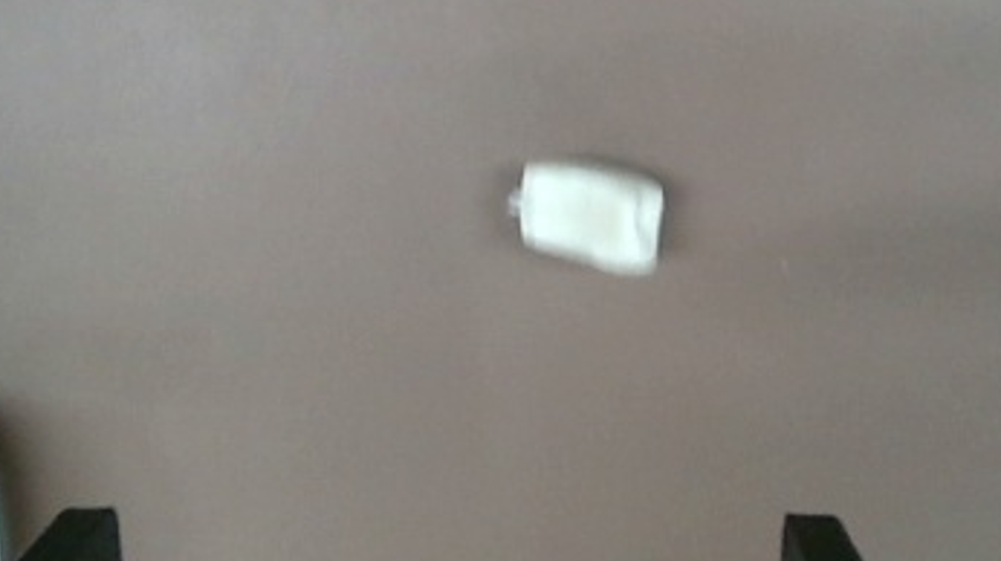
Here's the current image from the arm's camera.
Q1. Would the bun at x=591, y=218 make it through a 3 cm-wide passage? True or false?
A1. false

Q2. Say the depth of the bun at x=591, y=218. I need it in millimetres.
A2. Maybe 478 mm.

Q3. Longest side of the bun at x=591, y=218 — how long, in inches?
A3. About 2.6 in, I think.

